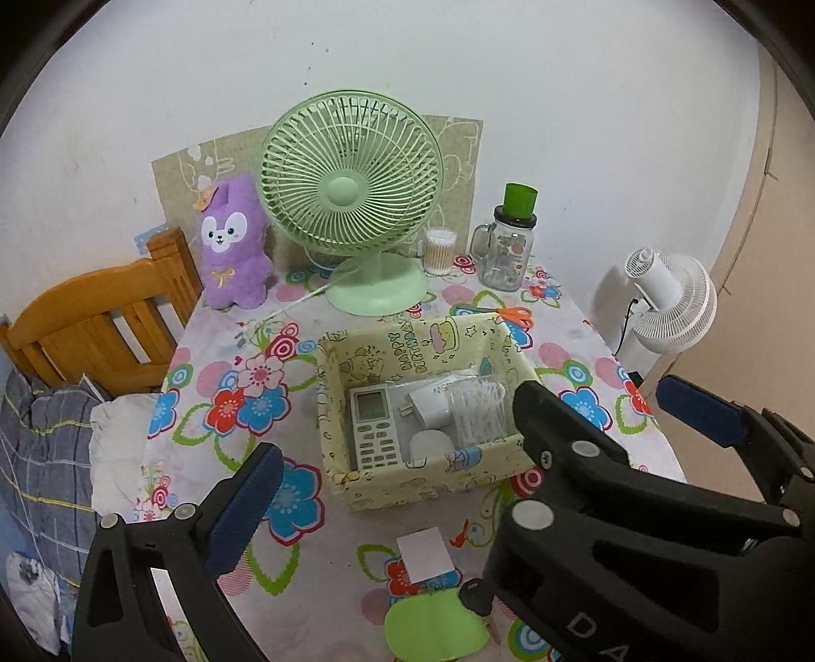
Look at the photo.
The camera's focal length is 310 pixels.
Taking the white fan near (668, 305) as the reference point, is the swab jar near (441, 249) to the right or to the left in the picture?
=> left
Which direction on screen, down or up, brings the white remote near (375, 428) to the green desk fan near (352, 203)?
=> up
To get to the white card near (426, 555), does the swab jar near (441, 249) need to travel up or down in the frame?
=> down
